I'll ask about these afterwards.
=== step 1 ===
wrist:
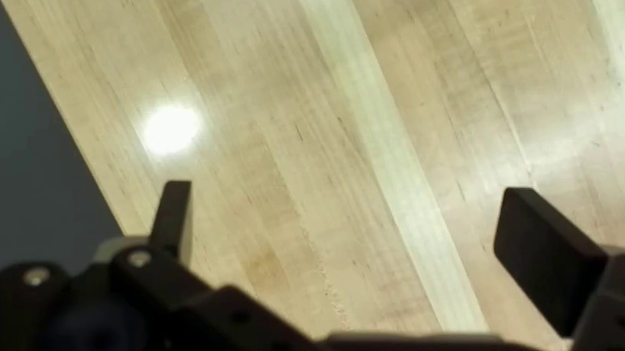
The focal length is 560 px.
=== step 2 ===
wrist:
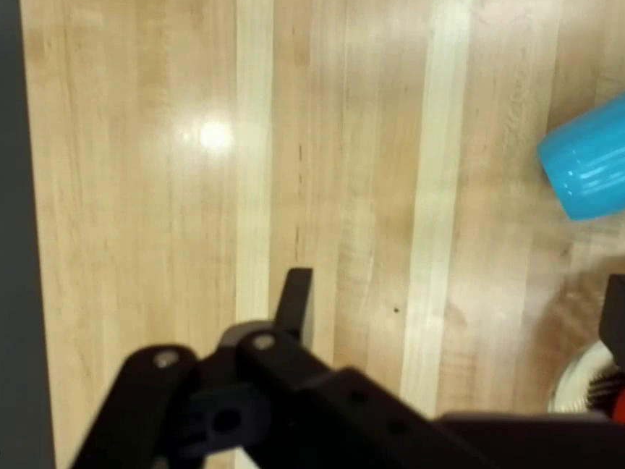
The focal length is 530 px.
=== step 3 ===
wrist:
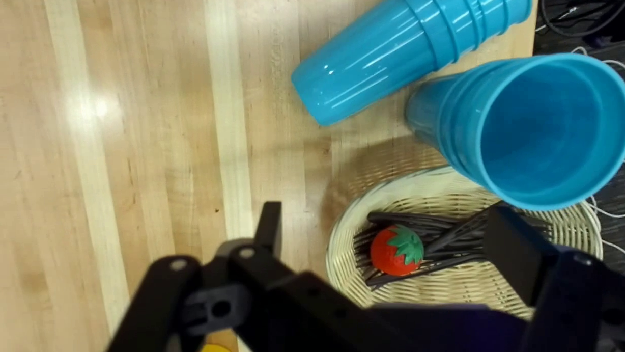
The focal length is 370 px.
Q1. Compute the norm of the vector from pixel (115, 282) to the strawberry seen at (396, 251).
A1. 28.5 centimeters

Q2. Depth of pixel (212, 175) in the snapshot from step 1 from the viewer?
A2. 36.0 centimeters

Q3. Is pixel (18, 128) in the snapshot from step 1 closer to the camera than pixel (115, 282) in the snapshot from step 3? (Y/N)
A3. N

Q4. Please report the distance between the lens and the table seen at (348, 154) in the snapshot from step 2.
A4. 36.7 centimeters

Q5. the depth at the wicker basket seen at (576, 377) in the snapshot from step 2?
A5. 32.3 centimeters

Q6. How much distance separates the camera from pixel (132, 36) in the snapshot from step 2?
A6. 40.1 centimeters

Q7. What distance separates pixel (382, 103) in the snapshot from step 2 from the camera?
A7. 35.3 centimeters

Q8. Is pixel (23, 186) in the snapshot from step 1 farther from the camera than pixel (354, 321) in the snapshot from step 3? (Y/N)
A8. Y

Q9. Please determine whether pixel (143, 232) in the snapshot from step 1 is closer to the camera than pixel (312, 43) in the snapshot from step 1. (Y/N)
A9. N

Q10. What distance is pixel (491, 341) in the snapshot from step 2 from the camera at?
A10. 36.5 centimeters

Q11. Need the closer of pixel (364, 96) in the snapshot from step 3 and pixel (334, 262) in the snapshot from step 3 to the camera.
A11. Pixel (364, 96) in the snapshot from step 3

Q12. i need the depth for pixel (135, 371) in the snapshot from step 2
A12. 10.4 centimeters

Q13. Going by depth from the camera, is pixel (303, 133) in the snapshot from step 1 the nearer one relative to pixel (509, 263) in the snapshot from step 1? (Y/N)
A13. N

